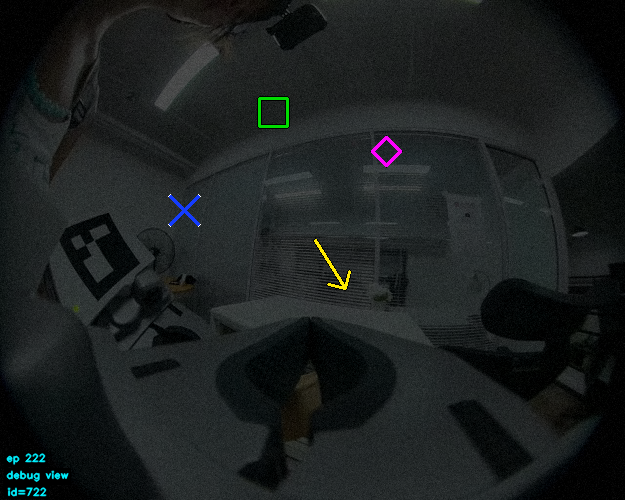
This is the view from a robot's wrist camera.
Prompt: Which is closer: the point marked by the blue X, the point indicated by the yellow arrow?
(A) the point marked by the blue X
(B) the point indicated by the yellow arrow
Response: B

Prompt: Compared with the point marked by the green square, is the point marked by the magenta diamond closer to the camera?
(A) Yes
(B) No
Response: A

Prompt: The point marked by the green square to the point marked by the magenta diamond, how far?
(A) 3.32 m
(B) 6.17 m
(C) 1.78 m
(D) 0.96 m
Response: C

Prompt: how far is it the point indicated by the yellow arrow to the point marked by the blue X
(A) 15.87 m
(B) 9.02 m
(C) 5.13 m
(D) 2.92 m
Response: D

